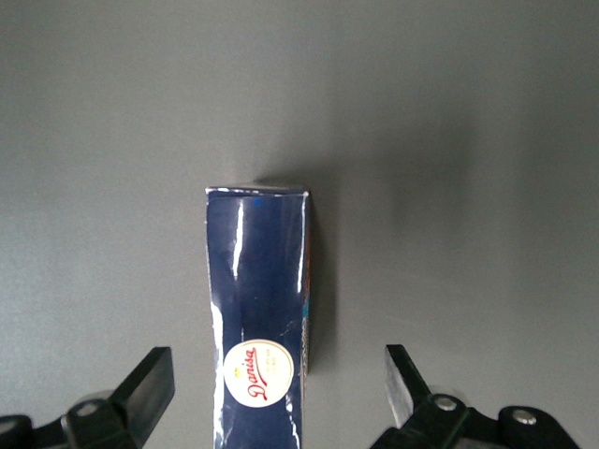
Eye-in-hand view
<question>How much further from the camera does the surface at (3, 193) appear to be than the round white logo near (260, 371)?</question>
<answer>11.5 cm</answer>
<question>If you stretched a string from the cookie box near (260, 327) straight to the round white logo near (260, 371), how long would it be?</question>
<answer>1.9 cm</answer>
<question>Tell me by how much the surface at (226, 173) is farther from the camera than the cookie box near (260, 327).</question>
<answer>11.6 cm</answer>
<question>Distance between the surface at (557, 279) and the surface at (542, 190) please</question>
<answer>6.9 cm</answer>
